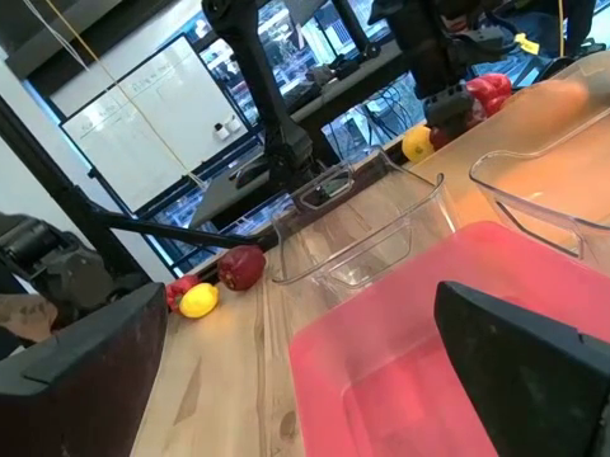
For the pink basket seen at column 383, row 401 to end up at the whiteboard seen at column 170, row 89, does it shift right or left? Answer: left
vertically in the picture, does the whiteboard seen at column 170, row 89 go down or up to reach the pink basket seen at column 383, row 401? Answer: down
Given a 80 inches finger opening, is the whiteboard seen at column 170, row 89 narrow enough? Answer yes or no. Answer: yes
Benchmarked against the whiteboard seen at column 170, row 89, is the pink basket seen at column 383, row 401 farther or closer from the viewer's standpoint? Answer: closer
